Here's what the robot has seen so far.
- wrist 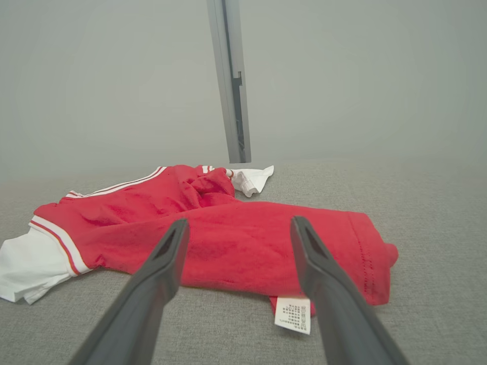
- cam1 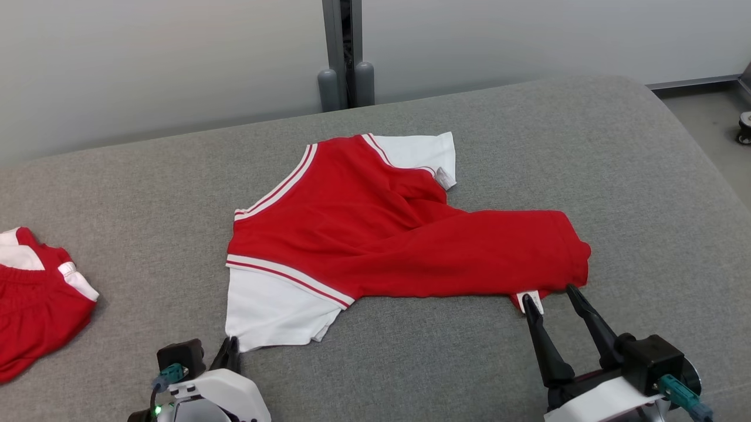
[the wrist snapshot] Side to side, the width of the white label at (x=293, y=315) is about 0.026 metres.
